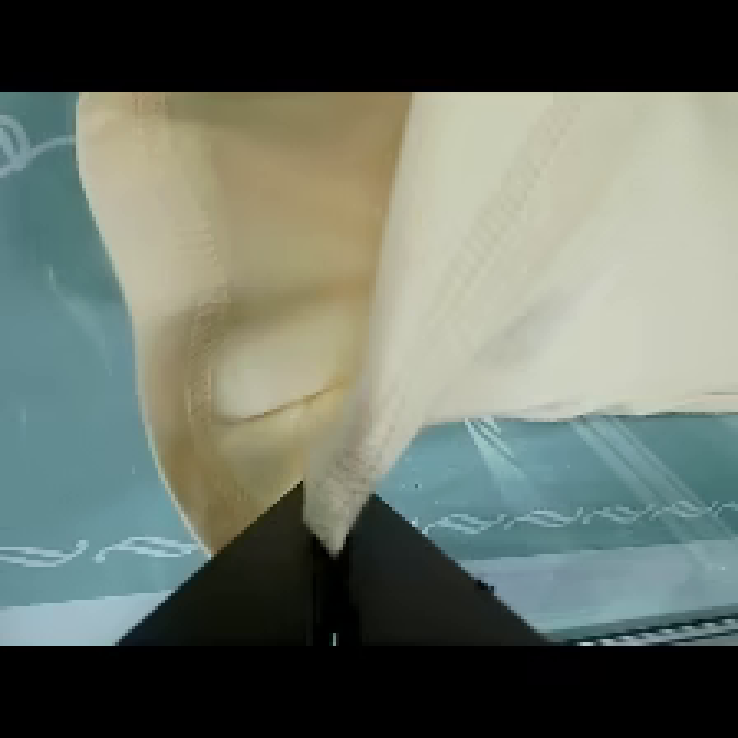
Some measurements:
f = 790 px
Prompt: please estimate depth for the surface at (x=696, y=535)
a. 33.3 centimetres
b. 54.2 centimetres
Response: a

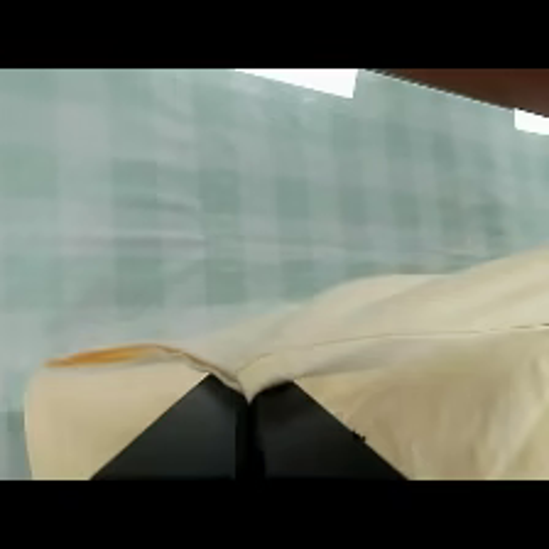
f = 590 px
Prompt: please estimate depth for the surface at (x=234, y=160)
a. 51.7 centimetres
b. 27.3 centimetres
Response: a

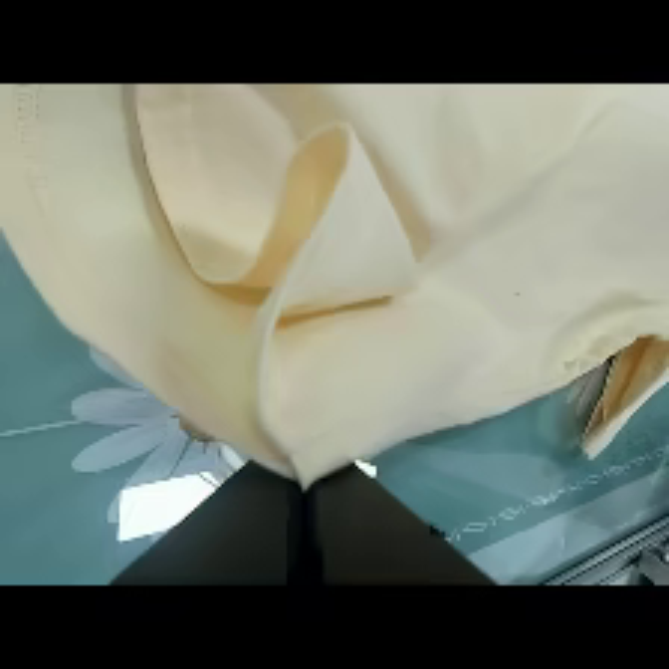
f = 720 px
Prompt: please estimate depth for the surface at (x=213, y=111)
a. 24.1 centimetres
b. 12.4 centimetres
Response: a

